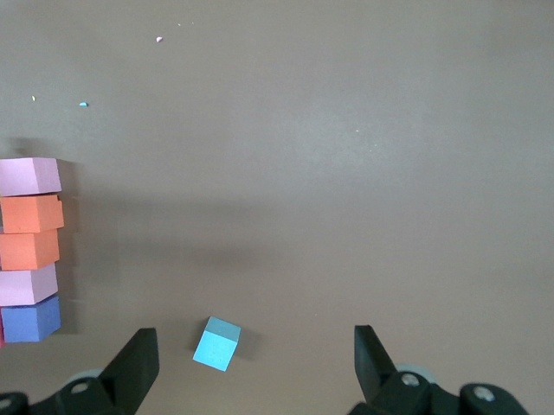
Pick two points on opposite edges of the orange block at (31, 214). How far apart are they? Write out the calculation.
True size ~ 5.8 cm
Opposite edges: (31, 196), (32, 232)
Apparent size = sqrt((32 - 31)**2 + (232 - 196)**2) = 36 px
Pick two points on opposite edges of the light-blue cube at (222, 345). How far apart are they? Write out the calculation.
True size ~ 5.9 cm
Opposite edges: (202, 337), (234, 350)
Apparent size = sqrt((234 - 202)**2 + (350 - 337)**2) = 35 px
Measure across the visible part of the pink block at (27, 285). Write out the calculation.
True size ~ 5.8 cm
Opposite edges: (25, 271), (30, 304)
Apparent size = sqrt((30 - 25)**2 + (304 - 271)**2) = 33 px
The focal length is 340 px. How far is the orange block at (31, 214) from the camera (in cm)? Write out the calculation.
Depth = focal length * true size / apparent size = 340 * 5.8 / 36 = 54.8 cm
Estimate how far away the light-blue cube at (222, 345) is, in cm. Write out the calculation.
Depth = focal length * true size / apparent size = 340 * 5.9 / 35 = 57.3 cm
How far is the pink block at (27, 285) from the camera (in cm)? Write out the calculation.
Depth = focal length * true size / apparent size = 340 * 5.8 / 33 = 59.8 cm
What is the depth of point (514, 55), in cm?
57.6
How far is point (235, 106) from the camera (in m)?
0.58
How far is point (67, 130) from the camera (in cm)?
58.6
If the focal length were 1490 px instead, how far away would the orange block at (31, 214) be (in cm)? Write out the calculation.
Depth = focal length * true size / apparent size = 1490 * 5.8 / 36 = 240.1 cm
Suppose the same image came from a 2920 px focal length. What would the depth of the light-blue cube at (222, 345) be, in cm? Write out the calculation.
Depth = focal length * true size / apparent size = 2920 * 5.9 / 35 = 492.2 cm
